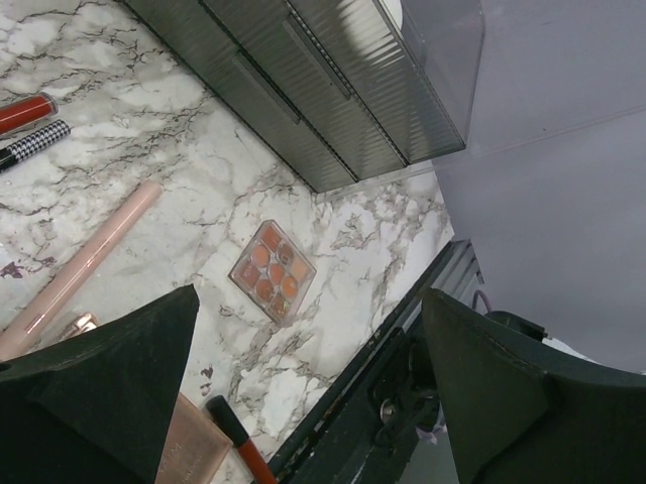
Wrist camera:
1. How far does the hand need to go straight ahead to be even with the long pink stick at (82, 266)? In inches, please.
~2 in
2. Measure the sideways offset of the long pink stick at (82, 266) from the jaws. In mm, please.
132 mm to the left
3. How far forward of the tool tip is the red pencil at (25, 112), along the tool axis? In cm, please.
~11 cm
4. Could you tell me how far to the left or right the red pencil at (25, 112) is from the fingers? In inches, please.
6 in to the left
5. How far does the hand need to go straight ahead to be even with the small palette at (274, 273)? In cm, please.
~12 cm
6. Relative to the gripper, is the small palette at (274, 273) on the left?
Yes
